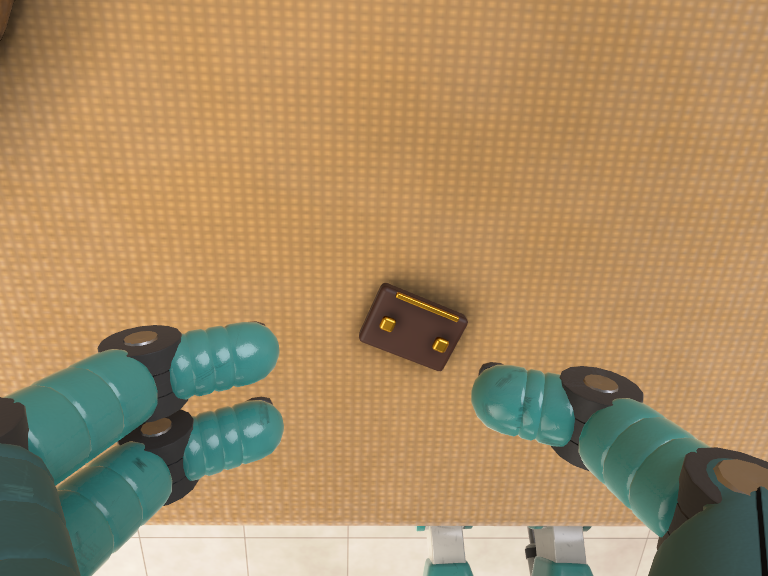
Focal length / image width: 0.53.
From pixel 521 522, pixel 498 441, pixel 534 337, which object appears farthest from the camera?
pixel 521 522

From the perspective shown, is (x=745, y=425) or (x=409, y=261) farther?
(x=745, y=425)

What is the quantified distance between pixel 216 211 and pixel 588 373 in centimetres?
19.0

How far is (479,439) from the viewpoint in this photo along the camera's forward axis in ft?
0.887

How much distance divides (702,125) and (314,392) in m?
0.254

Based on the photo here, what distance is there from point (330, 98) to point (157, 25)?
0.273 feet

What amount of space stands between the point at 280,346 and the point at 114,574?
160.7 cm

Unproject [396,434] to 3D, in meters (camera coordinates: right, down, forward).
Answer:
(0.008, 0.093, 0.267)

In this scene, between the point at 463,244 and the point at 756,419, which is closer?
the point at 463,244

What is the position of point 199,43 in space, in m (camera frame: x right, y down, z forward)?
(-0.085, -0.113, 0.195)

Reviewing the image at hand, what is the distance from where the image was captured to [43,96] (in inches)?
7.87

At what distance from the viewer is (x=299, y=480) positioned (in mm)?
277

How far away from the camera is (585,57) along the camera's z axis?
0.661ft

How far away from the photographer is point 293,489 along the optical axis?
27.9 centimetres

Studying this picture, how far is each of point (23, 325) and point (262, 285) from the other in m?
0.137

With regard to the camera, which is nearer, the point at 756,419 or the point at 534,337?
the point at 534,337

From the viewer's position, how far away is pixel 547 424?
0.099 meters

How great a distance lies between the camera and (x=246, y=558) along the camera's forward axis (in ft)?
4.360

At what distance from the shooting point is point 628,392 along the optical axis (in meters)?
0.098

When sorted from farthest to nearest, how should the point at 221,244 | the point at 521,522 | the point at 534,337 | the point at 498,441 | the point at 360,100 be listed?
the point at 521,522 → the point at 498,441 → the point at 534,337 → the point at 221,244 → the point at 360,100

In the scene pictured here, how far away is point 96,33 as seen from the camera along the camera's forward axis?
0.631 ft

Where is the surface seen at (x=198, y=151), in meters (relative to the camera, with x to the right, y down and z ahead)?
(-0.092, -0.068, 0.210)

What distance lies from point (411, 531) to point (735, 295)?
4.315ft
